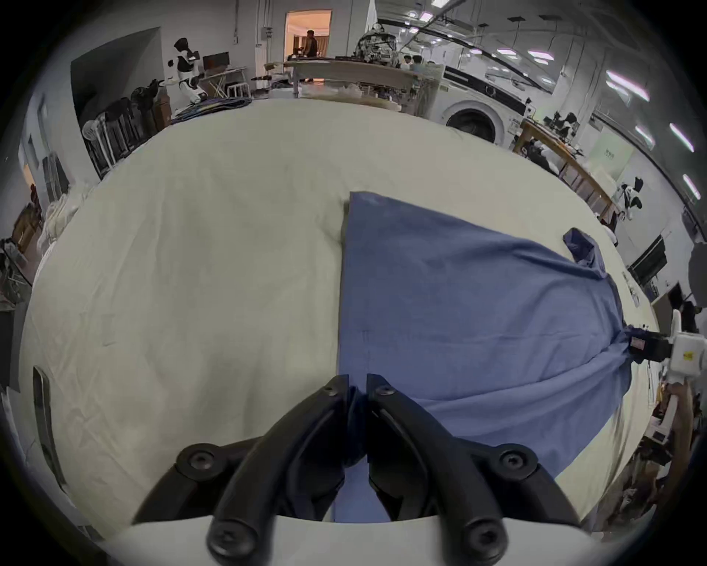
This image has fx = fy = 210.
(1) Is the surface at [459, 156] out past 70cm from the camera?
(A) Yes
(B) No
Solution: B
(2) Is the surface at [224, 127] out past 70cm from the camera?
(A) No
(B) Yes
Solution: A
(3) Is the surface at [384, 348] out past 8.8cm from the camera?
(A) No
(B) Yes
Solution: B
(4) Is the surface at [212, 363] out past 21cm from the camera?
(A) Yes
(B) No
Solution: B
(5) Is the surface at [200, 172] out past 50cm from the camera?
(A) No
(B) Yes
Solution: A
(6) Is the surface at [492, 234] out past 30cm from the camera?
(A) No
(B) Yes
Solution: A
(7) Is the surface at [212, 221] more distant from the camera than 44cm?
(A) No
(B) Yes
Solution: A
